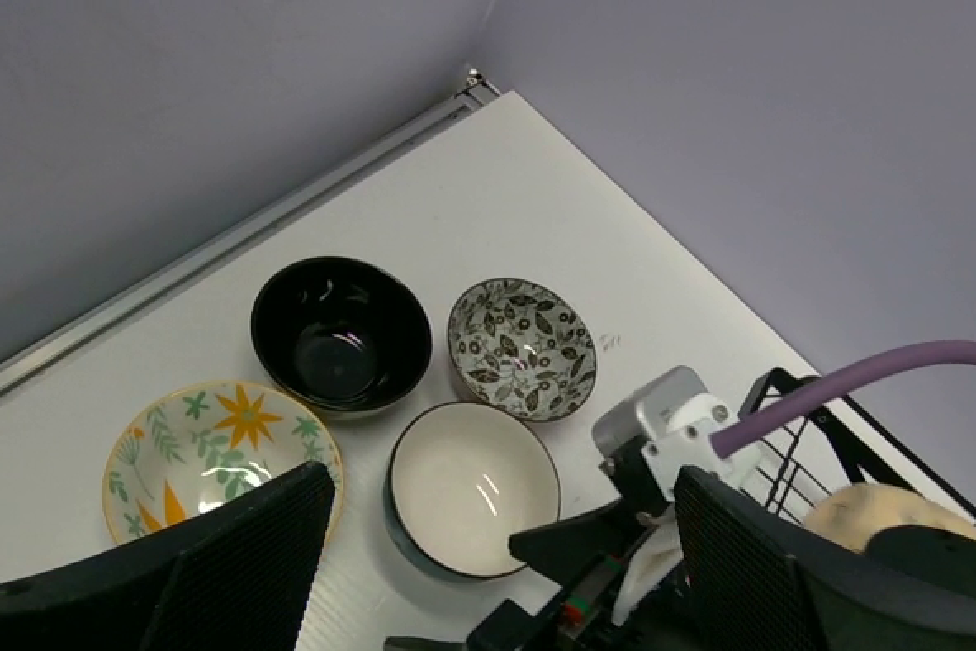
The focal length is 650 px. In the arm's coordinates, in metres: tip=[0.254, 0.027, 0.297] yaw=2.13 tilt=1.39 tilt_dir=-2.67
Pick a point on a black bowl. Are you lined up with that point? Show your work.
Black bowl: at (339, 331)
Spot straight below the gripper: (312, 635)
Error right in the picture ~ -0.015 m, after correcting for the viewing angle (in raw pixels, the point is right of the landing spot)
Error up in the picture ~ 0.200 m
Picture right, in the arm's axes = (cos(yaw), sin(yaw)) = (cos(2.13), sin(2.13)) = (-0.531, 0.848)
Picture up, in the arm's axes = (-sin(yaw), cos(yaw)) = (-0.848, -0.531)
Move = error right * picture right + error up * picture up = -0.015 * (-0.531, 0.848) + 0.200 * (-0.848, -0.531) = (-0.162, -0.119) m
New position = tip + move = (0.254, 0.027) + (-0.162, -0.119) = (0.092, -0.092) m
Distance to move = sqrt((-0.162)**2 + (-0.119)**2) = 0.201 m
Lined up (within 0.02 m)? 0.201 >= 0.02, so no
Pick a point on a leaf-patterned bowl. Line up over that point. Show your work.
Leaf-patterned bowl: at (200, 446)
Spot straight below the gripper: (312, 635)
Error right in the picture ~ -0.084 m
Error up in the picture ~ 0.100 m
Picture right, in the arm's axes = (cos(yaw), sin(yaw)) = (cos(2.13), sin(2.13)) = (-0.531, 0.848)
Picture up, in the arm's axes = (-sin(yaw), cos(yaw)) = (-0.848, -0.531)
Move = error right * picture right + error up * picture up = -0.084 * (-0.531, 0.848) + 0.100 * (-0.848, -0.531) = (-0.040, -0.124) m
New position = tip + move = (0.254, 0.027) + (-0.040, -0.124) = (0.214, -0.097) m
Distance to move = sqrt((-0.040)**2 + (-0.124)**2) = 0.130 m
Lined up before moving (within 0.02 m)? 0.130 >= 0.02, so no
